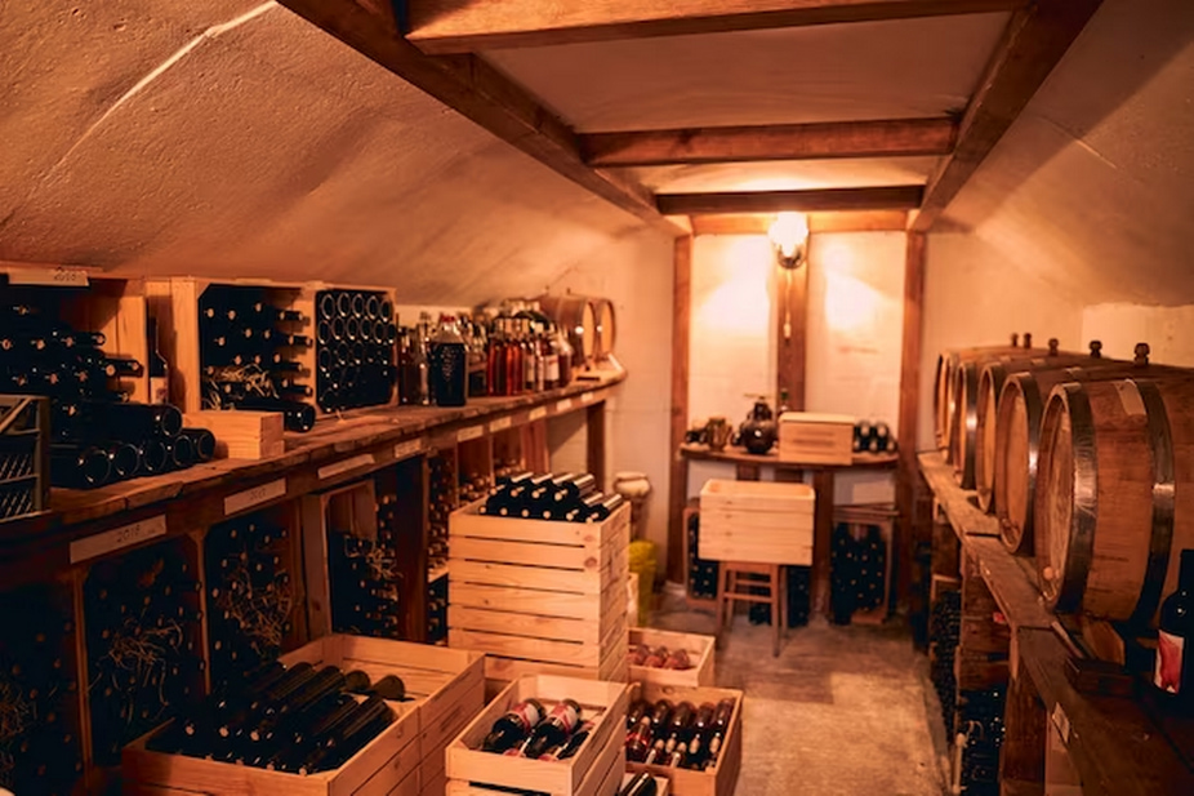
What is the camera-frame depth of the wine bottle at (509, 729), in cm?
282.2
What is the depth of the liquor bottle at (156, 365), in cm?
248.2
